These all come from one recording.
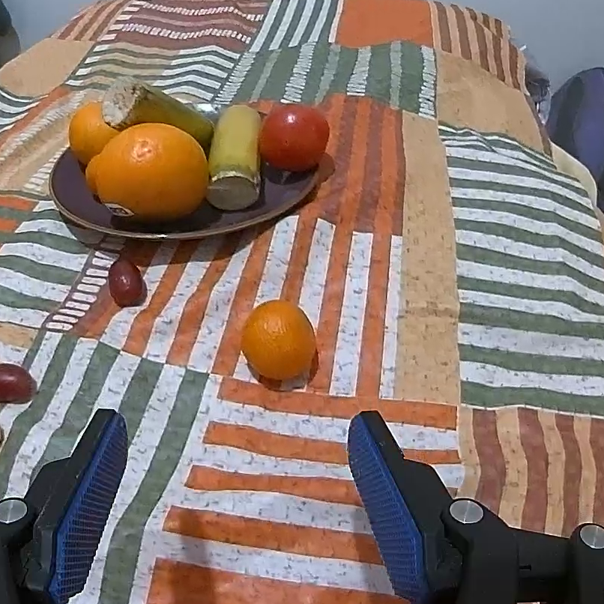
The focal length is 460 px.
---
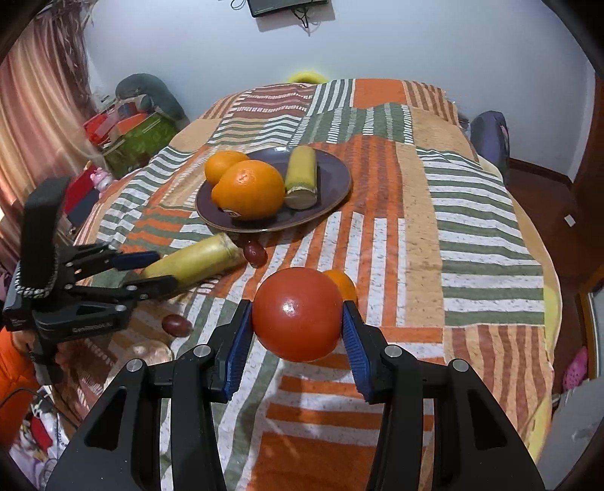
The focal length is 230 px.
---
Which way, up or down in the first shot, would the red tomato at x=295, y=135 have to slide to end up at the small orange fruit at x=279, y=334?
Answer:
Down
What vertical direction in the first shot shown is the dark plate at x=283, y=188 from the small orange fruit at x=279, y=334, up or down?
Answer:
Up
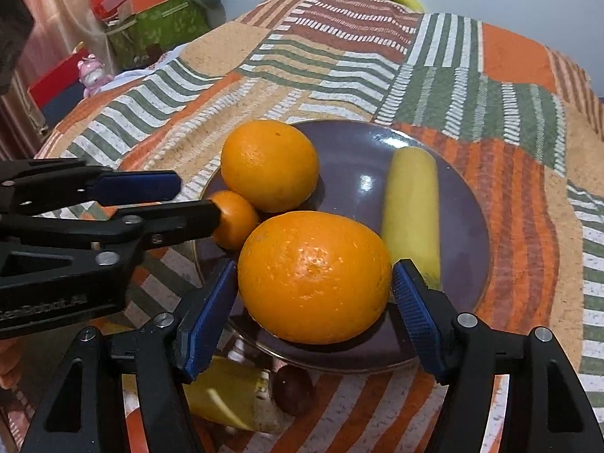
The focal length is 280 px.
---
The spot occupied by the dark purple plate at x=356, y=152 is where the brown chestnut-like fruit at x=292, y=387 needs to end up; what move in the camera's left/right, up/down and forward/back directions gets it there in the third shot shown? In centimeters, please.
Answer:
Right by 4.4cm, up by 12.8cm, forward by 10.8cm
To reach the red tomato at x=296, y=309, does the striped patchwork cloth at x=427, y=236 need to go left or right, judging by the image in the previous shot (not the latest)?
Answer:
Left
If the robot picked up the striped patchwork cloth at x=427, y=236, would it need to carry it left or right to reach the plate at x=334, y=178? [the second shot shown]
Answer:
Left
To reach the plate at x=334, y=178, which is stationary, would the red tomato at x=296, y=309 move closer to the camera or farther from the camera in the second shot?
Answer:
Farther
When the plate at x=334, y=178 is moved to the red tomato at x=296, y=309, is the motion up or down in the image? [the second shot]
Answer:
Down
